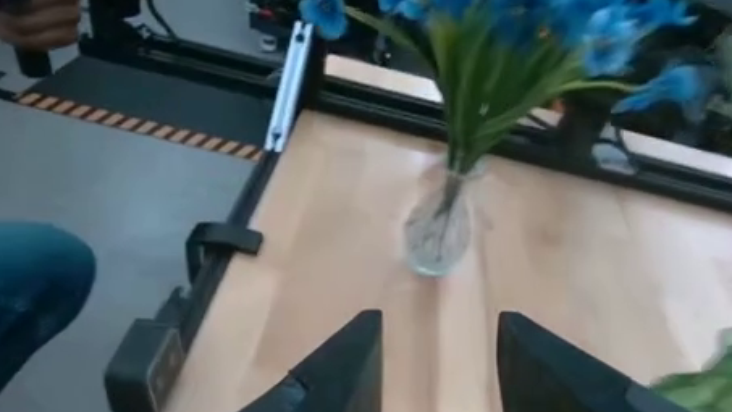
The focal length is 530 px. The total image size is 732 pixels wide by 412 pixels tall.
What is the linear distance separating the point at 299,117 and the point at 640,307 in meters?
0.44

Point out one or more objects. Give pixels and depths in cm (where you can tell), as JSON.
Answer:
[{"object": "blue clusters", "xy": [506, 4], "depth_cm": 30.2}, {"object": "transparent vase", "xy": [438, 235]}]

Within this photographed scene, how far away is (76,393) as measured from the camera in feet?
3.85

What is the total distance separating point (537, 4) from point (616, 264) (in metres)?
0.35

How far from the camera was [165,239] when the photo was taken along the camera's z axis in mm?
1588

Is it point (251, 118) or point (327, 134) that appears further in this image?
point (251, 118)

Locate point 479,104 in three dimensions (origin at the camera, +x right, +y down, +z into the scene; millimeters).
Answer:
(79, -70, 362)

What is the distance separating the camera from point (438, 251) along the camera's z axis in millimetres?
462

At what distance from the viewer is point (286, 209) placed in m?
0.52

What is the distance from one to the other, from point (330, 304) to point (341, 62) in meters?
0.48

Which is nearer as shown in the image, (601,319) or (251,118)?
(601,319)

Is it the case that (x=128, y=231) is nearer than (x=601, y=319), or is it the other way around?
(x=601, y=319)

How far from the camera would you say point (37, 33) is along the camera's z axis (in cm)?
53.0

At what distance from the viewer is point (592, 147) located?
667mm

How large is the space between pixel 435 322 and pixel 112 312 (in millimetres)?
1174

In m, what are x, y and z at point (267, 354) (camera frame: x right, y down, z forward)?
(-0.072, 0.109, 0.380)

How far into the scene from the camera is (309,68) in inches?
25.02

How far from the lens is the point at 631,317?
19.16 inches
